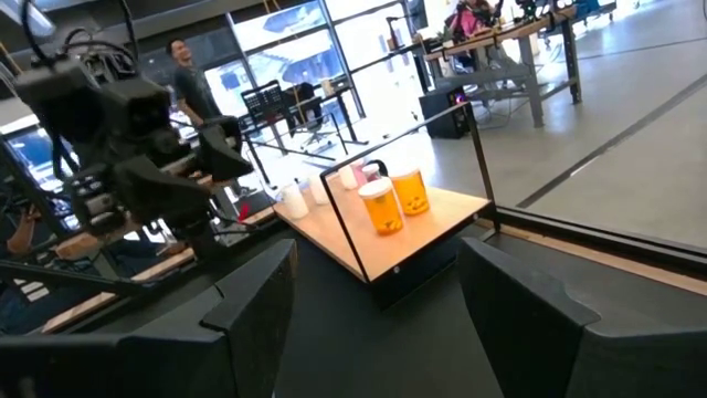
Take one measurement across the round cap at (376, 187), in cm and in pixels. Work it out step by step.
Physical size ≈ 4.6 cm
Edge pixels: (359, 194), (391, 183)
Apparent size = √((391 - 359)² + (194 - 183)²) = 34 px
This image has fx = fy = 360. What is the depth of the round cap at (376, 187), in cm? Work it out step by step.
Distance from the camera = focal length · physical size / apparent size = 360 · 4.6 / 34 = 48.7 cm
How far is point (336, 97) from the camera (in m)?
3.983
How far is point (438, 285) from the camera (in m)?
0.429
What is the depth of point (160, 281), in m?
0.703
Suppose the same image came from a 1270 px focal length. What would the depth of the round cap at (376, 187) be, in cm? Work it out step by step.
Distance from the camera = focal length · physical size / apparent size = 1270 · 4.6 / 34 = 171.8 cm
